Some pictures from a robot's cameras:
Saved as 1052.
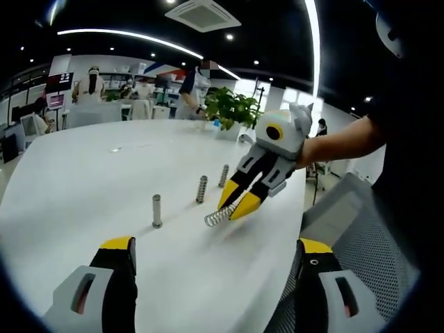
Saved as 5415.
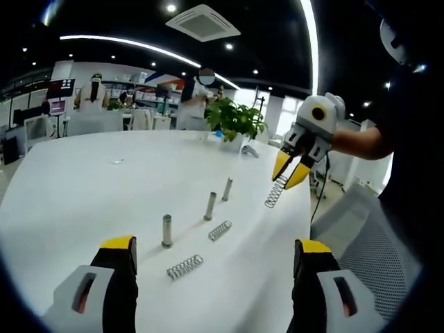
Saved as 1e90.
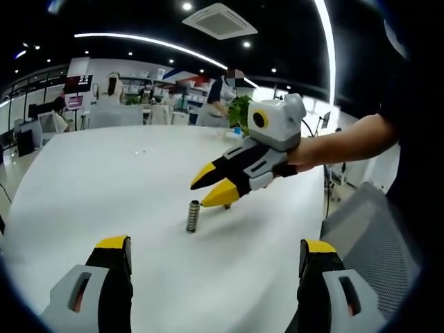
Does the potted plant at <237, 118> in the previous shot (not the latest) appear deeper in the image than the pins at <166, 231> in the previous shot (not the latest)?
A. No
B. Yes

B

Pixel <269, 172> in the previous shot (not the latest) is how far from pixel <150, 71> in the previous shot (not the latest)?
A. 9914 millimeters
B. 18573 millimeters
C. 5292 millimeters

C

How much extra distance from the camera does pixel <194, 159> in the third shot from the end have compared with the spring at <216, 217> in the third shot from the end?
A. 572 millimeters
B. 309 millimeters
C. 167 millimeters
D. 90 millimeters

B

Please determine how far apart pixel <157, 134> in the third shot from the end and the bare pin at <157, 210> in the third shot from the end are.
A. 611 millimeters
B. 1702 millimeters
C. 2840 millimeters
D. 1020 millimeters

A

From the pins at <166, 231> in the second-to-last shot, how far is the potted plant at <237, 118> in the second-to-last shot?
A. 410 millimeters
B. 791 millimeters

B

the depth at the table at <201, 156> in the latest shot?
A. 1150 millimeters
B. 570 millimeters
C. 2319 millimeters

B

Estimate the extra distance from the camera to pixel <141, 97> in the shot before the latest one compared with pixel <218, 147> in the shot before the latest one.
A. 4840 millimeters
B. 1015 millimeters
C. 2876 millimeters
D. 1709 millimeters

C

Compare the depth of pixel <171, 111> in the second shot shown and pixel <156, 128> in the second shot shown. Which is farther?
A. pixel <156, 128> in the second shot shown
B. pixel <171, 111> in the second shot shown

B

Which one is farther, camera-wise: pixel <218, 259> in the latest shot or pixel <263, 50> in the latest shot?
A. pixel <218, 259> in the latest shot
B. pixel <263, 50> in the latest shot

B

